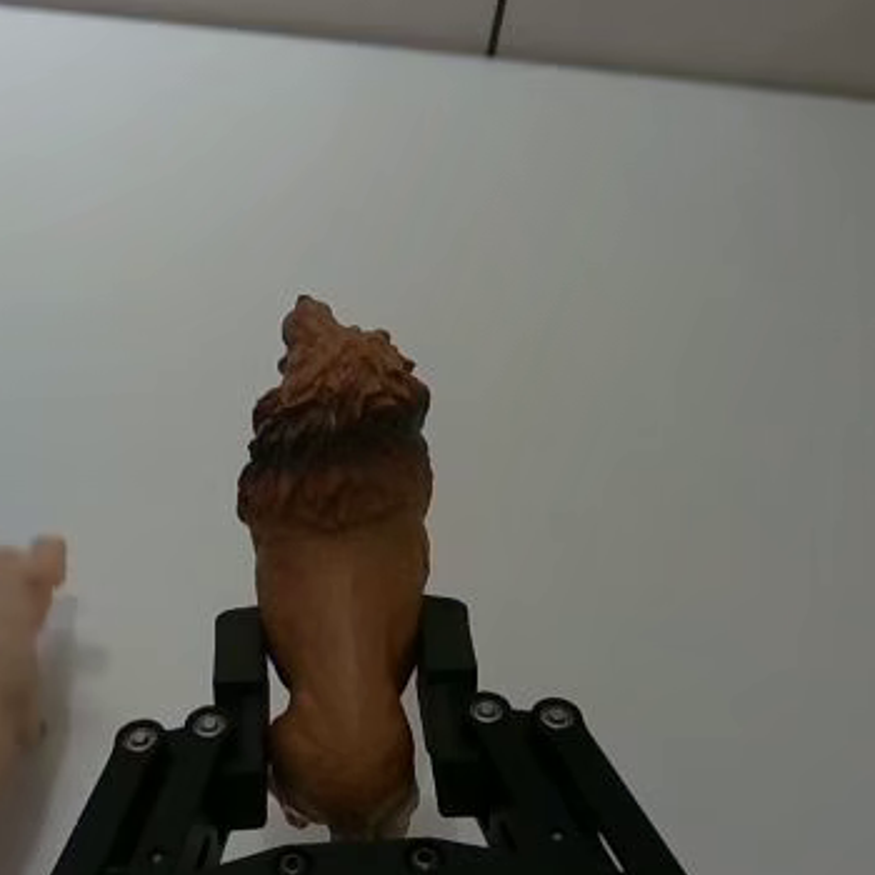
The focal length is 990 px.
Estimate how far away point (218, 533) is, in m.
0.283
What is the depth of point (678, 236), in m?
0.401
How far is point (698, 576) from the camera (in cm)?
28.4
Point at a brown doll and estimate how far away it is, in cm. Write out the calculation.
Pixel: (328, 536)
Edge pixels: (255, 563), (428, 569)
Apparent size = sqrt((428 - 255)^2 + (569 - 563)^2) = 173 px
True size ≈ 2.8 cm
Distance = focal length * true size / apparent size = 990 * 2.8 / 173 = 16.0 cm
